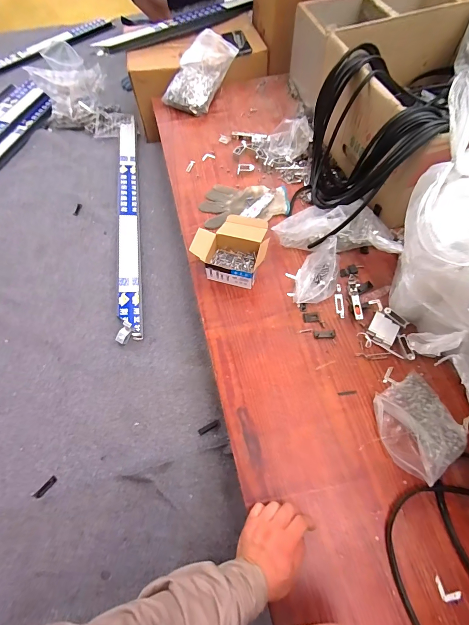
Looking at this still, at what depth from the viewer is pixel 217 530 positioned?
2.144 feet

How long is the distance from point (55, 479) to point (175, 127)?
1021mm

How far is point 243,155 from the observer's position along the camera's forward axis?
0.92 meters

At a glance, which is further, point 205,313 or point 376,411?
point 205,313

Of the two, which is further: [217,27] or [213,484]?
[217,27]

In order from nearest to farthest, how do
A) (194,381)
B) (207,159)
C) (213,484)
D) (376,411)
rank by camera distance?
(376,411) → (213,484) → (194,381) → (207,159)

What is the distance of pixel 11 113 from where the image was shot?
128.3 cm

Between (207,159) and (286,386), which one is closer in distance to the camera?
(286,386)

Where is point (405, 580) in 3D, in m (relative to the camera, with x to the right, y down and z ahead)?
(0.261, 0.410, 0.490)

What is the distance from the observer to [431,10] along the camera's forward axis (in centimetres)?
81.3

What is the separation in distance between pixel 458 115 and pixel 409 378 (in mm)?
450

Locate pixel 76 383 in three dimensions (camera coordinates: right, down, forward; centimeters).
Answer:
(-39.9, 18.0, 81.2)

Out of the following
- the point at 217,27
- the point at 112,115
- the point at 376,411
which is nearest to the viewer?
the point at 376,411

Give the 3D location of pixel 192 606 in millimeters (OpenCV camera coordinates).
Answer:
(-48, 334, 364)

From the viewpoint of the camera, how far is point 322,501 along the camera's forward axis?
537 millimetres

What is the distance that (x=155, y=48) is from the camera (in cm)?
111.6

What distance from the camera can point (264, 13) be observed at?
1.07 meters

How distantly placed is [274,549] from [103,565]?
0.39m

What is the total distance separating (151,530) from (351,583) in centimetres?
38.6

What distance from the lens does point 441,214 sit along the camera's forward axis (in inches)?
20.04

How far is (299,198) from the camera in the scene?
0.85 m

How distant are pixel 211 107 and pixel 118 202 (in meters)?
0.44

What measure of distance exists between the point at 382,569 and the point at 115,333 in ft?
2.42
